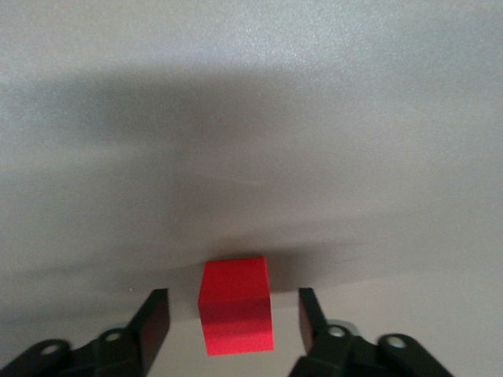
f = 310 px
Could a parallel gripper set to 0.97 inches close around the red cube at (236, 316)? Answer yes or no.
no
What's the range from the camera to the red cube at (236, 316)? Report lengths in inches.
5.8 inches
